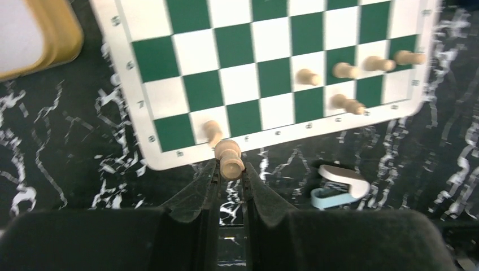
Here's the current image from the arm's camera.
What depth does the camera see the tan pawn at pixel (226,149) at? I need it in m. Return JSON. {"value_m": 0.149}
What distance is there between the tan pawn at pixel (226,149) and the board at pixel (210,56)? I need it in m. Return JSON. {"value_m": 0.119}
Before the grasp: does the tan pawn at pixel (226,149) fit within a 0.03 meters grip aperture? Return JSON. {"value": true}
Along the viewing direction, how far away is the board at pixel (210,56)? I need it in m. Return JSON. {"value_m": 0.231}
